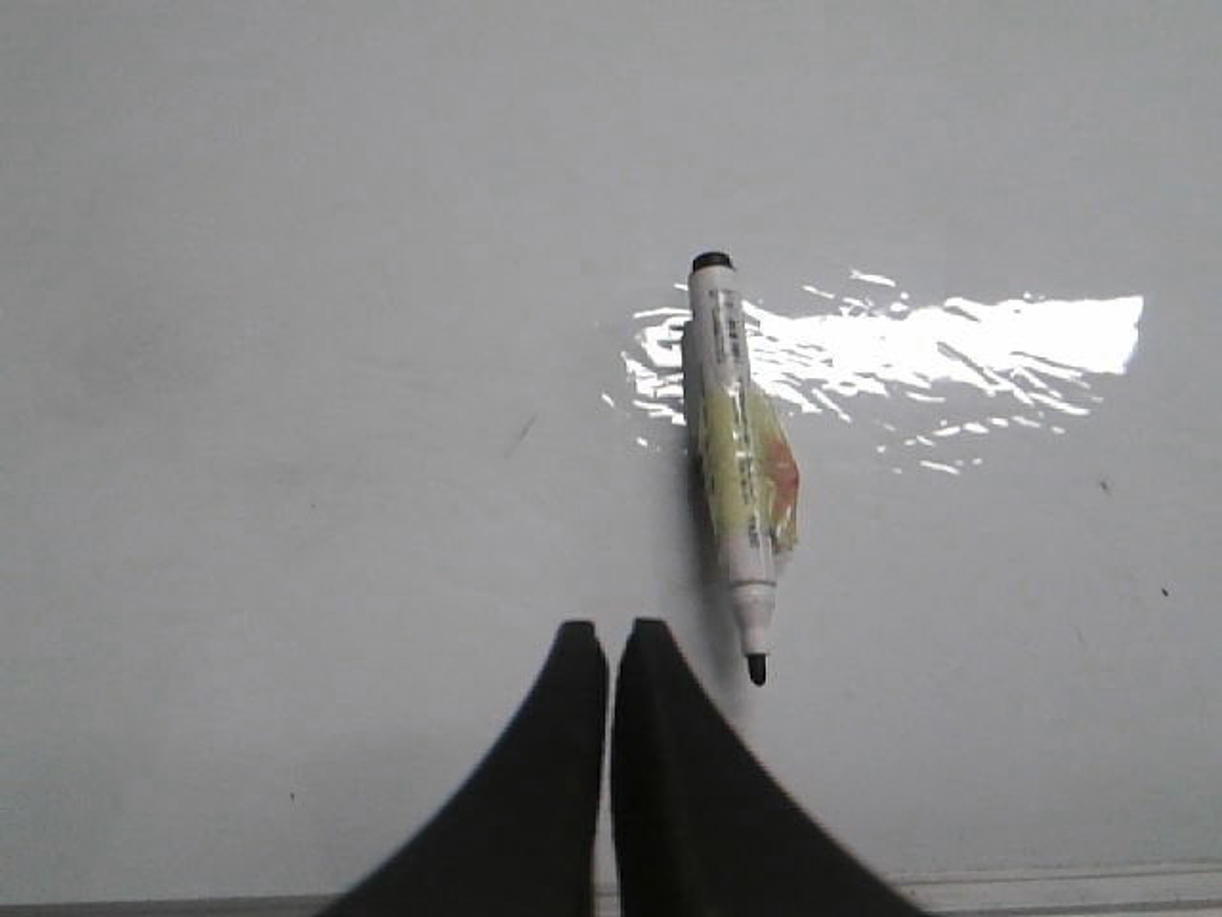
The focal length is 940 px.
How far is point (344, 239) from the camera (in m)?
0.331
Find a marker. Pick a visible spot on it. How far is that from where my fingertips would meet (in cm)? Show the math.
Where the fingertips would meet: pixel (609, 688), depth ≈ 11.6 cm
Marker: pixel (722, 400), depth ≈ 27.3 cm
Forward = object depth - fingertip depth = 27.3 - 11.6 = 15.7 cm
Right of the fingertips ≈ 3.2 cm
Down from the fingertips ≈ -3.9 cm
Distance = sqrt(forward^2 + right^2 + down^2) = sqrt(15.7^2 + 3.2^2 + (-3.9)^2) = 16.5 cm
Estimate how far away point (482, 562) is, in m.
0.282
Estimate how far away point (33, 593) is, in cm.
27.8
